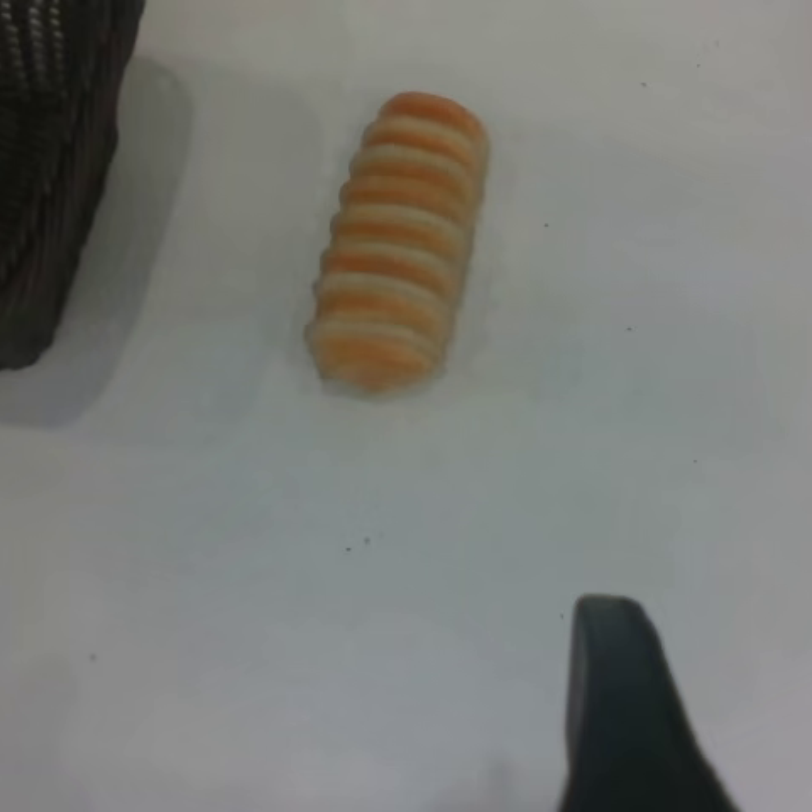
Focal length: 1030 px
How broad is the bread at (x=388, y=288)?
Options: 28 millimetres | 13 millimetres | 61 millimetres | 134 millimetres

61 millimetres

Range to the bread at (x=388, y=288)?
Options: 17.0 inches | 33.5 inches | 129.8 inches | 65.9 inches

17.0 inches

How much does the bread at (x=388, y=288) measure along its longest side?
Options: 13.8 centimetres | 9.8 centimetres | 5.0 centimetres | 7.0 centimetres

13.8 centimetres

